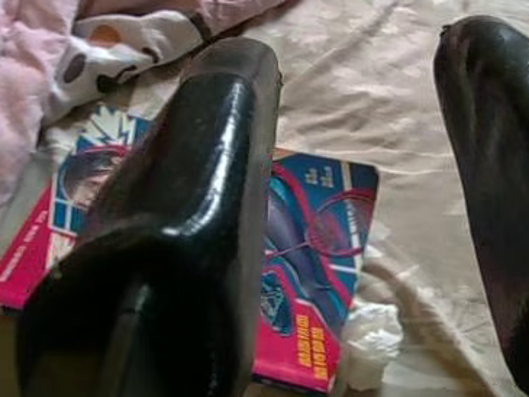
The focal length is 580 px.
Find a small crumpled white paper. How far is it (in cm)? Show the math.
Location: (368, 336)
Endpoints: (373, 303), (373, 387)
Size in the image = 387 − 303 = 84 px
True size ≈ 4.4 cm
Depth = focal length × true size ÷ size in the image = 580 × 4.4 ÷ 84 = 30.4 cm
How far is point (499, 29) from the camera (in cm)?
8.3
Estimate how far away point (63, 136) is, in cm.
41.1
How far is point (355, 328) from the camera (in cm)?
31.4
